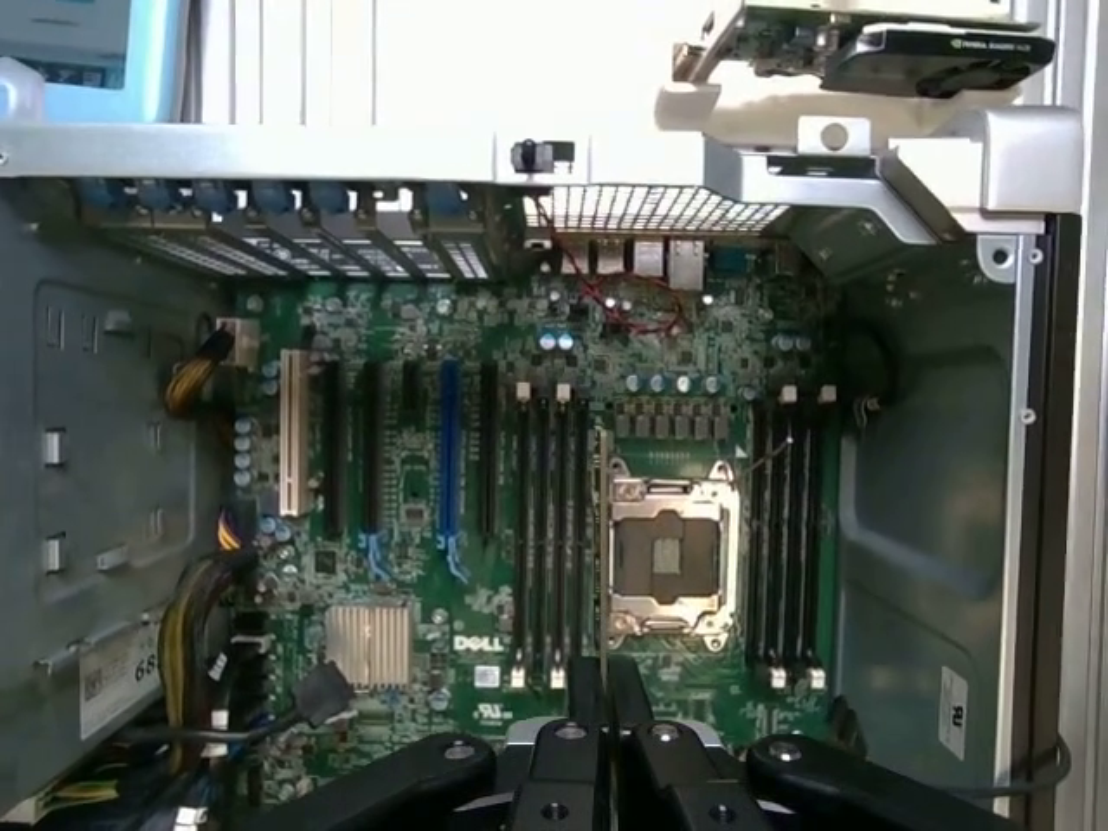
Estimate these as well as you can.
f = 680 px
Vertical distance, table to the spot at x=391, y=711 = 21 millimeters
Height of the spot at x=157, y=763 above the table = 84 millimeters
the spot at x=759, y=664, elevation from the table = 32 millimeters
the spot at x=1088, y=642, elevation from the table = 0 millimeters
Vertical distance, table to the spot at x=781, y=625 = 24 millimeters
